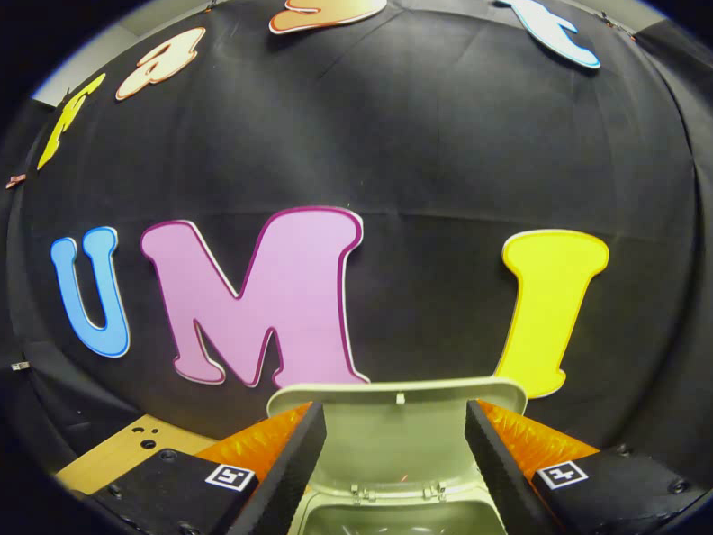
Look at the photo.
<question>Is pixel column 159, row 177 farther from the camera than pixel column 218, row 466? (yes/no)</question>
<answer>yes</answer>
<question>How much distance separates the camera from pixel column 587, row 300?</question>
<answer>In camera coordinates, pixel column 587, row 300 has a depth of 306 millimeters.</answer>
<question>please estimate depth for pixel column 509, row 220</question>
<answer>The distance between the lens and pixel column 509, row 220 is 304 millimeters.</answer>
